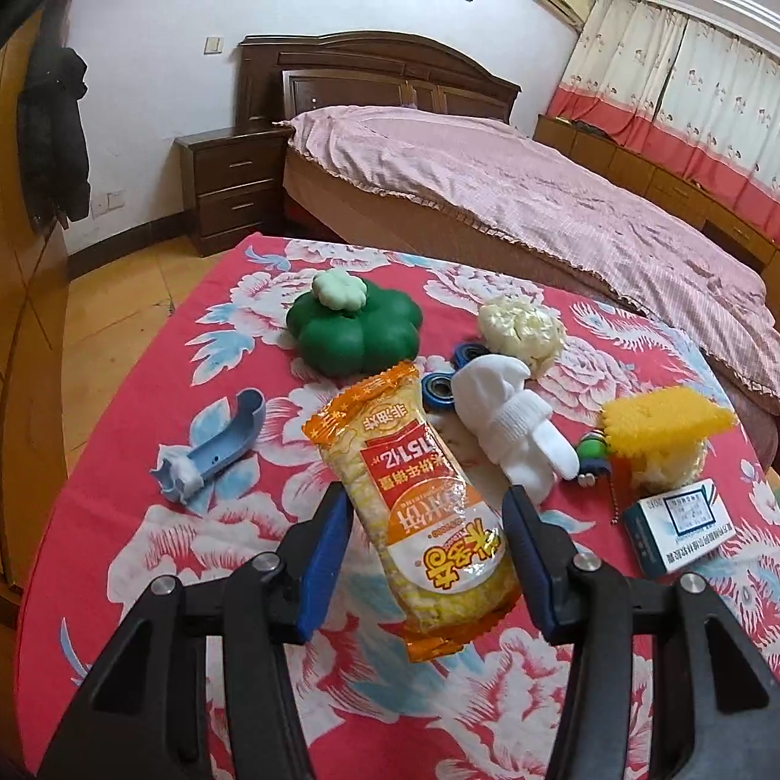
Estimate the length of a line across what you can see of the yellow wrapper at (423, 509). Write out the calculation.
True span ~ 3.5 cm
Endpoints: (368, 535), (472, 486)
Apparent span = sqrt((472 - 368)**2 + (535 - 486)**2) = 115 px
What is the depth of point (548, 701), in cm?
12.2
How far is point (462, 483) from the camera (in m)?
0.111
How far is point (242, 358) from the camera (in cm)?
22.7
